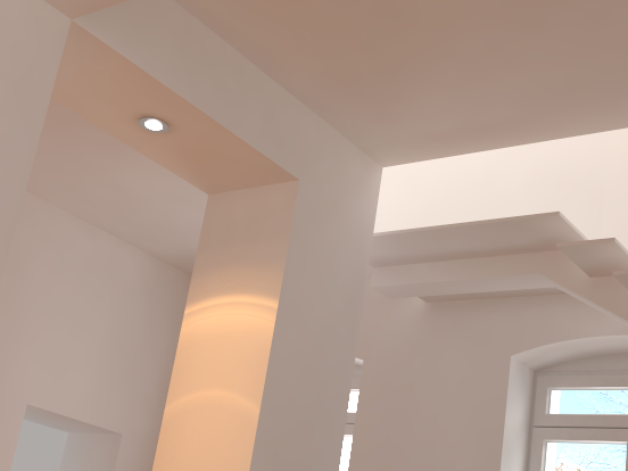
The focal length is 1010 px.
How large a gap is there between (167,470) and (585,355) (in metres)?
2.80

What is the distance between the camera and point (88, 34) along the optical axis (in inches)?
163

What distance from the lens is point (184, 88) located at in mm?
4534

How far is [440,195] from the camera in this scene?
7.04m

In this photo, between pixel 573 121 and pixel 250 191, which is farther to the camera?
pixel 250 191

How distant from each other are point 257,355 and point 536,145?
282 cm

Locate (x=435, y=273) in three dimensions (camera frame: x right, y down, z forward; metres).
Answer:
(0.72, 0.23, 5.98)

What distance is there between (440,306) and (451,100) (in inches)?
80.9

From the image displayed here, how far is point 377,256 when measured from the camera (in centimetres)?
608

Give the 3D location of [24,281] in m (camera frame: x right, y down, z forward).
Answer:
(-1.99, 0.32, 6.94)

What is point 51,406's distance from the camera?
701 centimetres

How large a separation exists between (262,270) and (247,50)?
1078 millimetres

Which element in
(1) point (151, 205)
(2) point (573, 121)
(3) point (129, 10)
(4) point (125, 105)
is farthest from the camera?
(1) point (151, 205)

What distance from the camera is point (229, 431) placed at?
479 centimetres

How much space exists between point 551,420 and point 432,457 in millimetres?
777

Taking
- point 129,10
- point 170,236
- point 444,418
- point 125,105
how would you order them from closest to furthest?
point 129,10 < point 125,105 < point 444,418 < point 170,236

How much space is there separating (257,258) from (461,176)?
2345 millimetres

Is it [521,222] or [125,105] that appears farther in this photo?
[521,222]

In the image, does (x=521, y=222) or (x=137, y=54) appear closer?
(x=137, y=54)

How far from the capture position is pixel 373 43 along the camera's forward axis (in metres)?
4.61

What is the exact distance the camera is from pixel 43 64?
12.8 feet

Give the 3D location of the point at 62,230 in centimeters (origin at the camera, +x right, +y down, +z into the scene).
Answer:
(-180, -3, 724)

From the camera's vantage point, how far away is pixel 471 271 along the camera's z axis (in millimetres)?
5835
